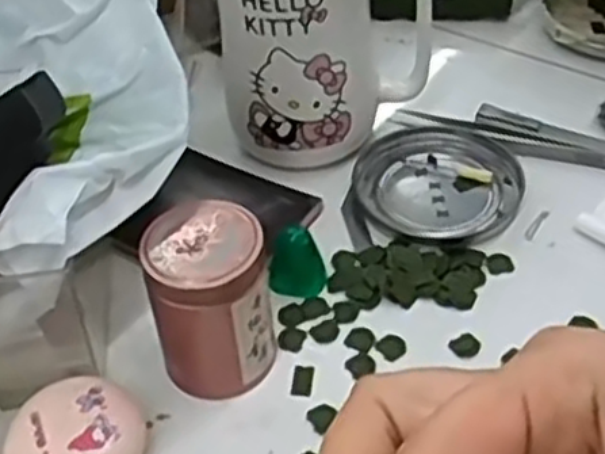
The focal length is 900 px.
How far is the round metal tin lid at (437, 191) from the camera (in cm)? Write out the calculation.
Endpoints: (350, 178), (524, 191)
True size ≈ 8.4 cm
Size in pixels = √((524 − 350)² + (191 − 178)²) = 174 px
Depth = focal length × true size / size in pixels = 900 × 8.4 / 174 = 43.4 cm
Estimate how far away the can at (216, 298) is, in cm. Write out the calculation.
Endpoints: (194, 200), (223, 399)
True size ≈ 7.7 cm
Size in pixels = √((223 − 194)² + (399 − 200)²) = 201 px
Depth = focal length × true size / size in pixels = 900 × 7.7 / 201 = 34.5 cm
